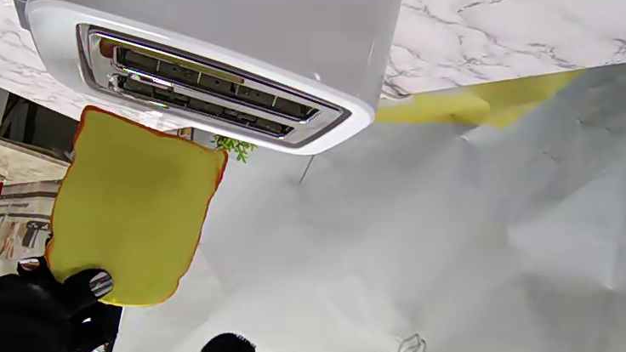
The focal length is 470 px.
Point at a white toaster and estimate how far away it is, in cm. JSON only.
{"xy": [211, 8], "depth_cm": 24.7}
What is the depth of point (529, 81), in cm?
79.1
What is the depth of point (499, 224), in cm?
79.1
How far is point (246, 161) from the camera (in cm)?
103.0
